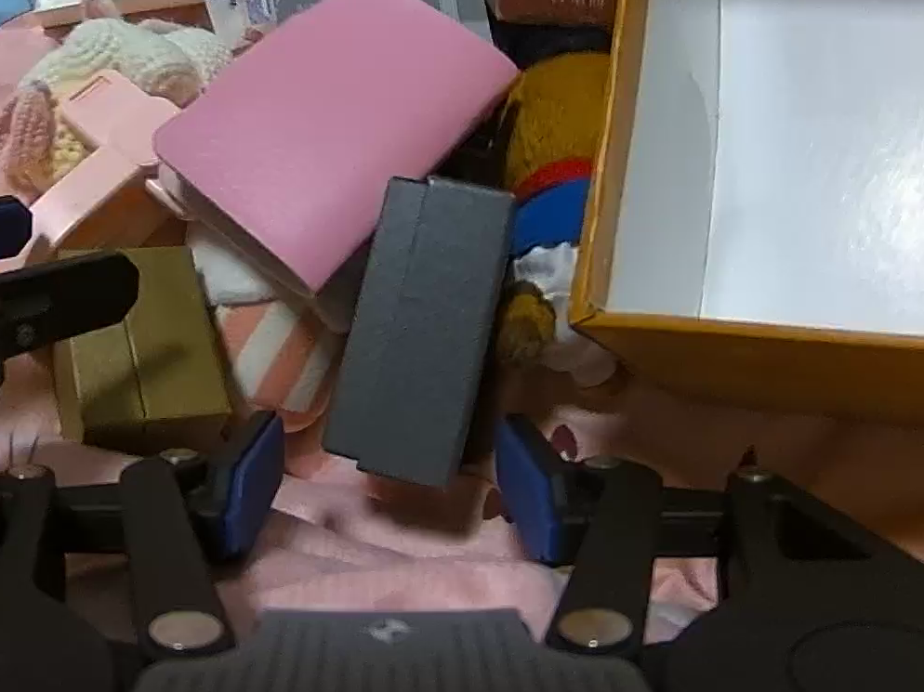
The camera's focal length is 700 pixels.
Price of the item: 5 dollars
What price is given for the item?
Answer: The item's price is 5 dollars.
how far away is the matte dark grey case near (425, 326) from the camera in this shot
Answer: About 166 mm.
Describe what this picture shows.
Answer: A black robot gripper with blue pads is poised over a dark grey box, among a pink book-like item, soft toys, a small olive-brown box and an open box with a white interior, on pink fabric.
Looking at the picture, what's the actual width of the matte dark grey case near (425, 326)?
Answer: About 33 mm.
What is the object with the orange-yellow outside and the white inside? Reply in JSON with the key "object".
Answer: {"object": "open box"}
